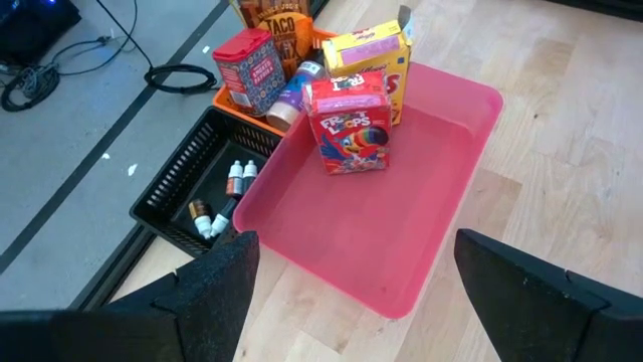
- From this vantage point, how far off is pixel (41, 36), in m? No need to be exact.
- Roughly 1.80 m from the viewpoint.
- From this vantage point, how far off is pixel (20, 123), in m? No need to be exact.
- Roughly 1.64 m from the viewpoint.
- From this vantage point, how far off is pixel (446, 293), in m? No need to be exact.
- Roughly 0.33 m from the viewpoint.
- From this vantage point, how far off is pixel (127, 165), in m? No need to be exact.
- Roughly 1.45 m from the viewpoint.
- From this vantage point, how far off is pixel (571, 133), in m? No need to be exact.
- Roughly 0.37 m from the viewpoint.
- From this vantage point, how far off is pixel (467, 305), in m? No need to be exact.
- Roughly 0.32 m from the viewpoint.
